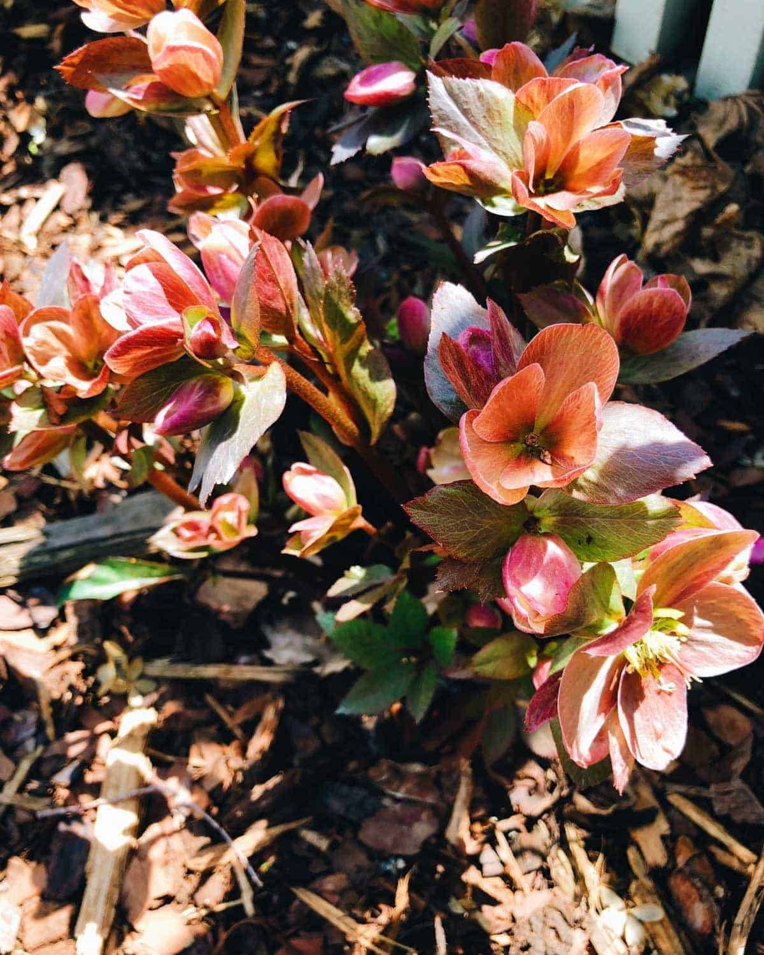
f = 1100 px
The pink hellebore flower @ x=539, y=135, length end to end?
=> about 8.5 cm
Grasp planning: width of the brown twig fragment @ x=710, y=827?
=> about 0.7 cm
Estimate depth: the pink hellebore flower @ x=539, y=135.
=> about 37.2 cm
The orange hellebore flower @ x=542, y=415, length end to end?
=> about 6.3 cm
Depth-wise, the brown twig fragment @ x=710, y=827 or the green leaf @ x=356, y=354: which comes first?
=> the green leaf
